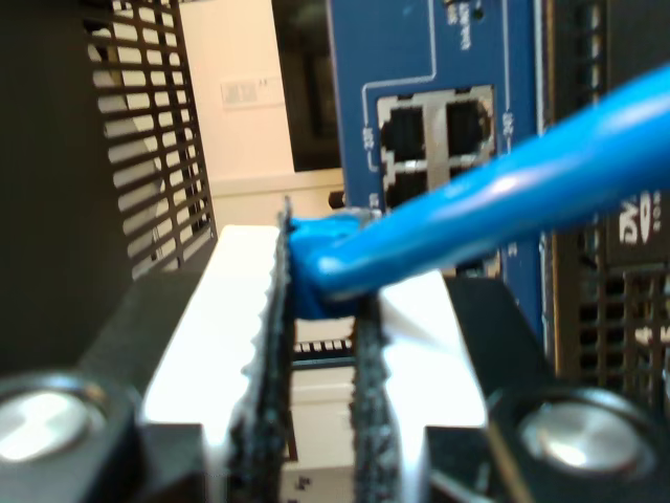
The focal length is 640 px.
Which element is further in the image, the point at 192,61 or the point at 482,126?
the point at 192,61

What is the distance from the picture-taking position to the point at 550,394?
66mm

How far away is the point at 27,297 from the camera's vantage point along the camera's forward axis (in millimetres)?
296

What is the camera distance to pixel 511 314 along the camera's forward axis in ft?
0.29

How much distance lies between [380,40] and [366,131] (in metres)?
0.02

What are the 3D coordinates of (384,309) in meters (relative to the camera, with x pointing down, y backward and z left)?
(0.008, -0.088, -0.006)

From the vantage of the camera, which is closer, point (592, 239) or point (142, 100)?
point (592, 239)

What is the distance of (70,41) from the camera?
1.104 feet

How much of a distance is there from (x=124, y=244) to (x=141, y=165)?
0.207ft

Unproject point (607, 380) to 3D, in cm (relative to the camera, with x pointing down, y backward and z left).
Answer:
(3.2, -15.4, -6.4)

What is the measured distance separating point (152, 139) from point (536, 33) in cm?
34.5

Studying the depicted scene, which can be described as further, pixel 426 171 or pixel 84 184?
pixel 84 184

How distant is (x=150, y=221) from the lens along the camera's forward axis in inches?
16.61

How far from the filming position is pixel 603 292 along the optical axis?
148mm

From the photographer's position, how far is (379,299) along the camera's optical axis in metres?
0.09

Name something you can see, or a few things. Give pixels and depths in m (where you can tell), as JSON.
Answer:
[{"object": "bright-blue cable", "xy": [471, 210]}, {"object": "blue switch", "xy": [419, 53], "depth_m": 0.141}]

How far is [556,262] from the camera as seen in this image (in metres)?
0.15

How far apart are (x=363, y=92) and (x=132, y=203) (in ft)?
0.94
